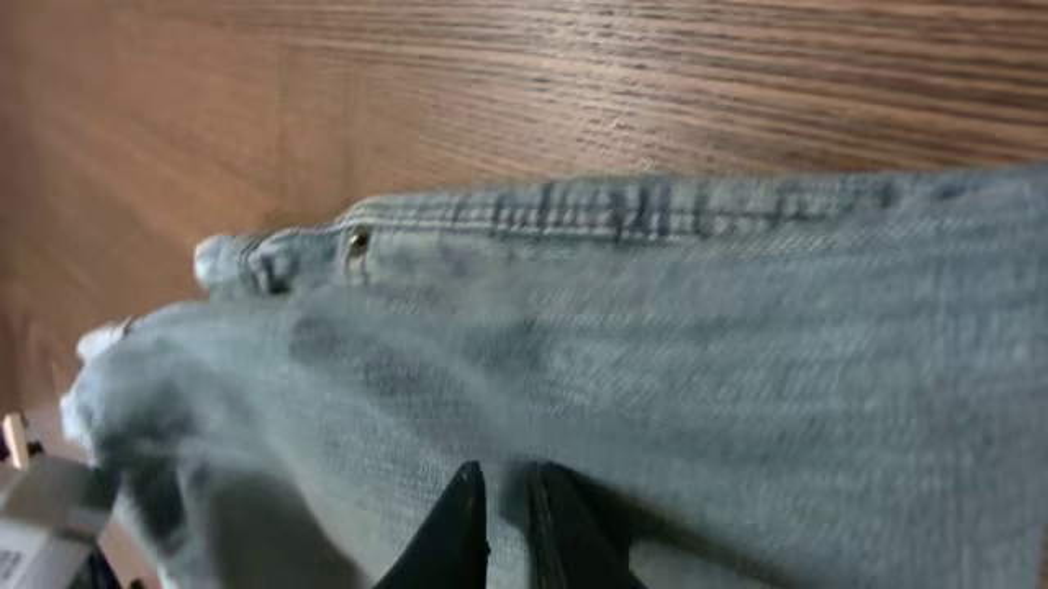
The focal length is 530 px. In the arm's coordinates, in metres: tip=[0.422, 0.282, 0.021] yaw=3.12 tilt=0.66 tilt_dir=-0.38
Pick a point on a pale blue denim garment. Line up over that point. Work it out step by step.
Pale blue denim garment: at (755, 344)
Going straight down, the gripper lands at: (618, 411)
Gap right in the image ≈ 0.029 m
Gap up in the image ≈ 0.022 m
Image right, in the arm's axes = (cos(yaw), sin(yaw)) = (cos(3.12), sin(3.12)) = (-1.000, 0.022)
Image up, in the arm's axes = (-sin(yaw), cos(yaw)) = (-0.022, -1.000)
Move = gap right * image right + gap up * image up = 0.029 * (-1.000, 0.022) + 0.022 * (-0.022, -1.000) = (-0.029, -0.021) m
Target = tip + move = (0.422, 0.282) + (-0.029, -0.021) = (0.393, 0.261) m
Distance to move = sqrt((-0.029)^2 + (-0.021)^2) = 0.036 m
Lined up before the move (within 0.02 m)? 0.036 >= 0.02, so no
